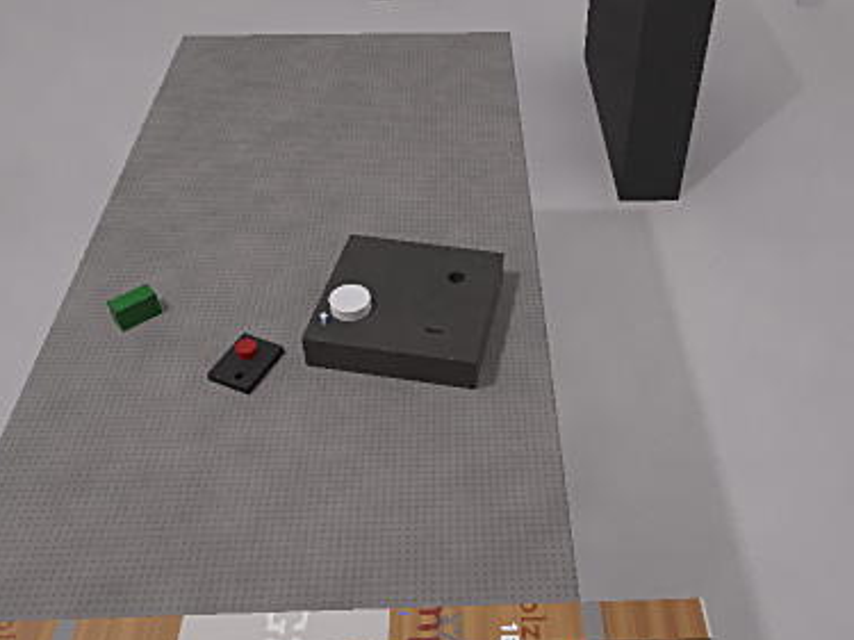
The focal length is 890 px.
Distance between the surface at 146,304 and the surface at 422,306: 33.7 centimeters
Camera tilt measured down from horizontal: 45 deg
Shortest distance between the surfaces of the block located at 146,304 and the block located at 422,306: 20.3 centimeters
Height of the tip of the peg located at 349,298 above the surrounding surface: 1.5 centimeters
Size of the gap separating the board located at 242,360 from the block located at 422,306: 3.2 centimeters
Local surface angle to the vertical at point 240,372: 86 deg
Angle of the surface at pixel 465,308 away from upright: 90 deg
